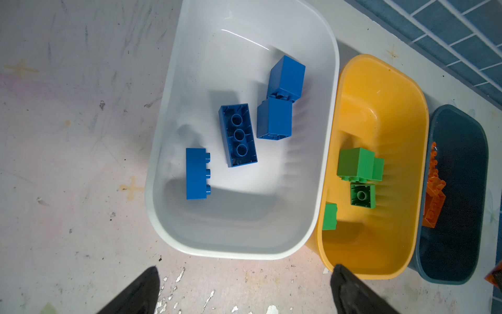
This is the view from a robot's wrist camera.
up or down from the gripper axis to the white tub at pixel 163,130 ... Up.
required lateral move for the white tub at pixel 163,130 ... Left.
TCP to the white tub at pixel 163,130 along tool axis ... 7 centimetres.
